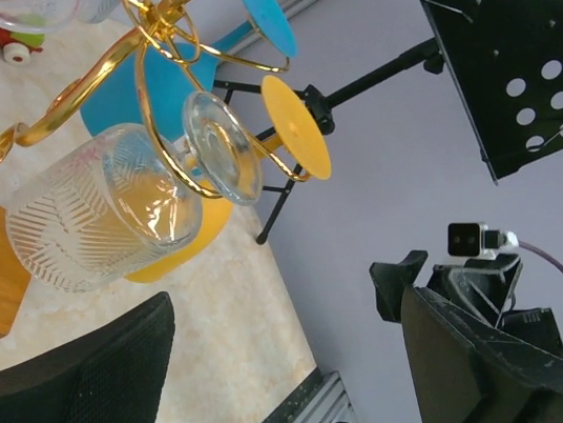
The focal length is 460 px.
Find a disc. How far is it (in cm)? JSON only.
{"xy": [293, 122], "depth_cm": 29.3}
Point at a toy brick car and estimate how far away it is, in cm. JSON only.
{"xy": [18, 44], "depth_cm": 53.5}
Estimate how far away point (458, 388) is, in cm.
10.0
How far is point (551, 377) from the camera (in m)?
0.07
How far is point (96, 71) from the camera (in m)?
0.27
